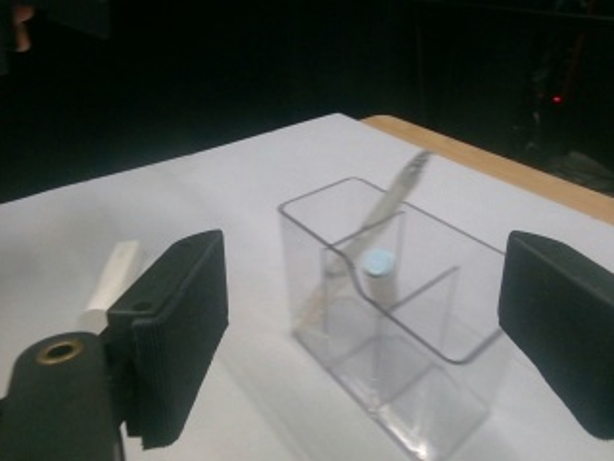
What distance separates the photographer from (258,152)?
1.816 ft

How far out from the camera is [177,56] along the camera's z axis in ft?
3.15

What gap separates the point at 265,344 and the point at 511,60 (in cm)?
158.6

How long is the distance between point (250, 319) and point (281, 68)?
0.97 m

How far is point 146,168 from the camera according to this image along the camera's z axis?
20.30 inches

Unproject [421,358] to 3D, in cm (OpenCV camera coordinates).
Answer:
(4.9, 5.4, 17.6)

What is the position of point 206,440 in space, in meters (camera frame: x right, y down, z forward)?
(-0.055, 0.115, 0.230)

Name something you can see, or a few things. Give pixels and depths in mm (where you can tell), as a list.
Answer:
- pen (392, 204): 234 mm
- box (392, 317)

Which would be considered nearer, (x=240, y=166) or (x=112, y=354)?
(x=112, y=354)

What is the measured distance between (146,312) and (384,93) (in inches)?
58.14

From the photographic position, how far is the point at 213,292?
9.0cm

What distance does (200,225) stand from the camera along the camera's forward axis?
0.41m

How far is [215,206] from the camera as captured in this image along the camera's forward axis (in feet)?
1.44

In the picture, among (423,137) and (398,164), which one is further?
(423,137)

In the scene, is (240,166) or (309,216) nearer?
(309,216)

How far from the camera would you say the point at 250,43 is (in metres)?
1.05

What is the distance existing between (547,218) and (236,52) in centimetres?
86.9

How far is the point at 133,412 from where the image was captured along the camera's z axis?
70mm
